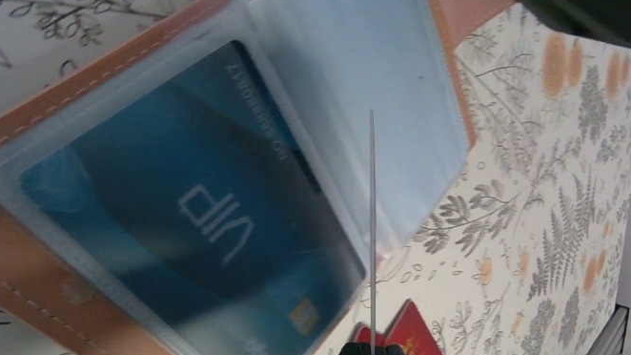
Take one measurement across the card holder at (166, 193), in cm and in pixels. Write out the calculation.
True size ≈ 9.4 cm
Edge pixels: (102, 59), (365, 272)
Size in pixels = sqrt((365 - 102)^2 + (272 - 59)^2) = 338 px
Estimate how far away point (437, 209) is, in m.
0.191
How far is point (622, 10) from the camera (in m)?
0.110
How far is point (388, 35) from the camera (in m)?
0.135
